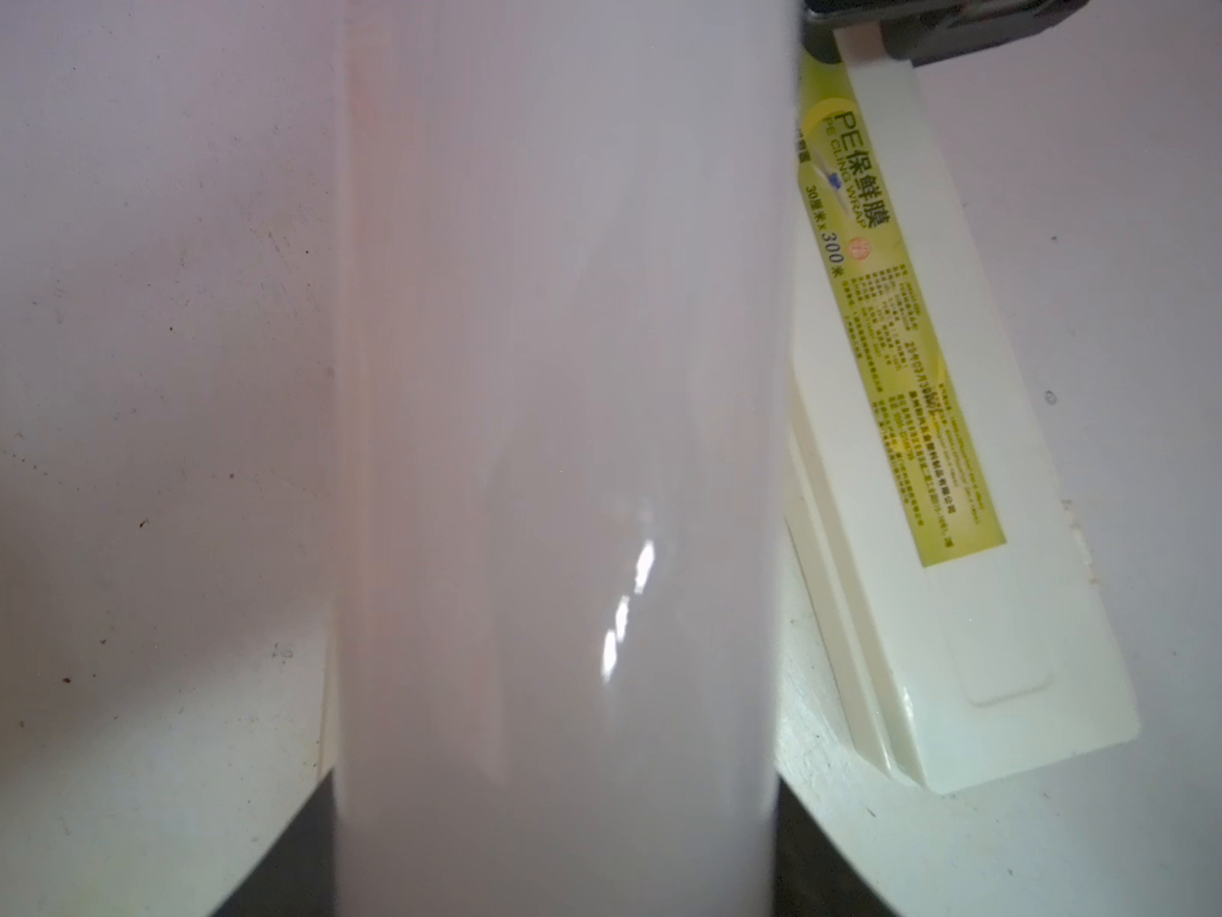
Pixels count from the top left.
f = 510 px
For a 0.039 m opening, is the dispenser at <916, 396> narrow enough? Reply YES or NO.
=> NO.
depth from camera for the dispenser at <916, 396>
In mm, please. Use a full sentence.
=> From the viewpoint of this photo, the dispenser at <916, 396> is 169 mm away.
